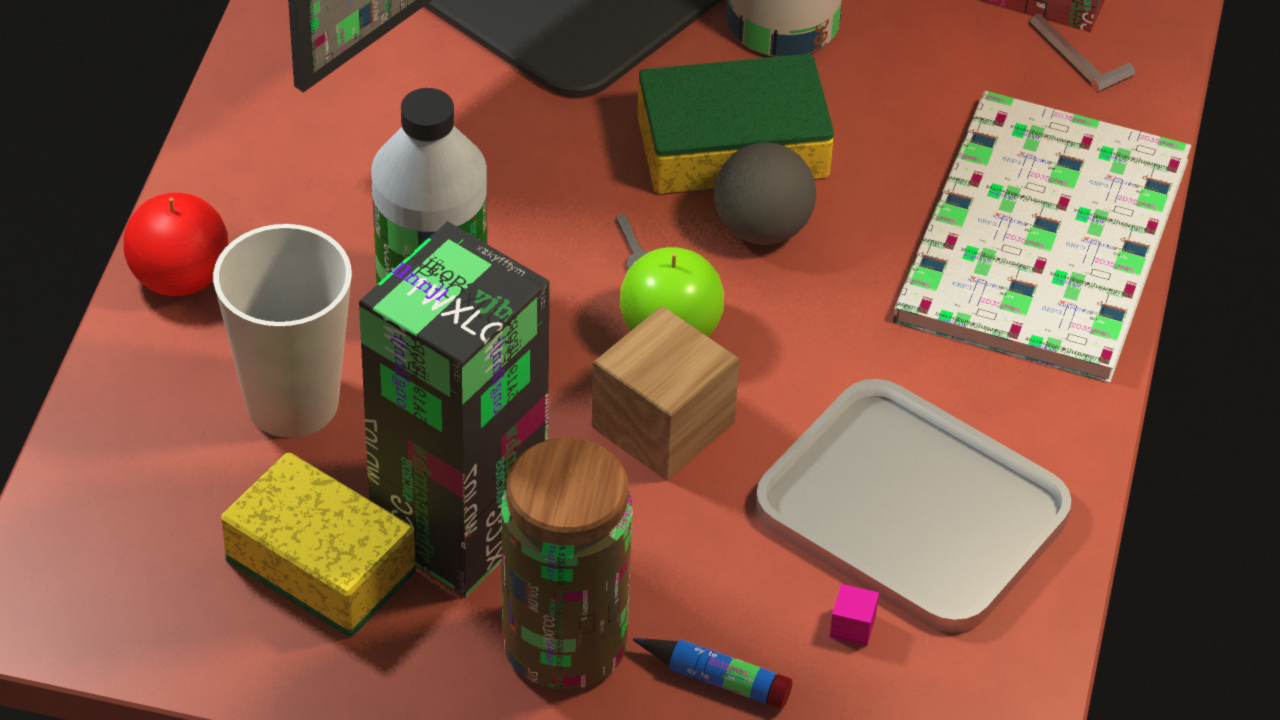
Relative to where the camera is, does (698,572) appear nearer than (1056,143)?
Yes

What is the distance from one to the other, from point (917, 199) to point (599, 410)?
0.903ft

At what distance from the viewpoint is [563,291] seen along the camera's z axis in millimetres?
2113

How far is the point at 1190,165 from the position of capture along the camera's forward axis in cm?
219.7

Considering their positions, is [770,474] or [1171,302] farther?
[1171,302]

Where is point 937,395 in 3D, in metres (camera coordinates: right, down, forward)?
(0.176, 0.021, 2.067)

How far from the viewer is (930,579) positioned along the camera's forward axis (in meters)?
1.973

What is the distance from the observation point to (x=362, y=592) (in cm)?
192.2

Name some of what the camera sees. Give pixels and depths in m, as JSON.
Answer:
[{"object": "sponge", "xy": [730, 116], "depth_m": 2.157}, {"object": "jar", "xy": [565, 563], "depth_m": 1.828}]

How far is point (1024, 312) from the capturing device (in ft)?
6.866

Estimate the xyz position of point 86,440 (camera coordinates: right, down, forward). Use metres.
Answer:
(-0.321, 0.047, 2.027)

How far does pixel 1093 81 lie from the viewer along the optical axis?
223.4 centimetres

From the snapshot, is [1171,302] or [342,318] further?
[1171,302]

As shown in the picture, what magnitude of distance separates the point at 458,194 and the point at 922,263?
0.303 metres

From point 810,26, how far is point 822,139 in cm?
10.8

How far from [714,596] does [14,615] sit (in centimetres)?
39.0

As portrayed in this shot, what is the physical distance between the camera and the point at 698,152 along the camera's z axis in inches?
84.37

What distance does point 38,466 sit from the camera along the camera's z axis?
201.4cm
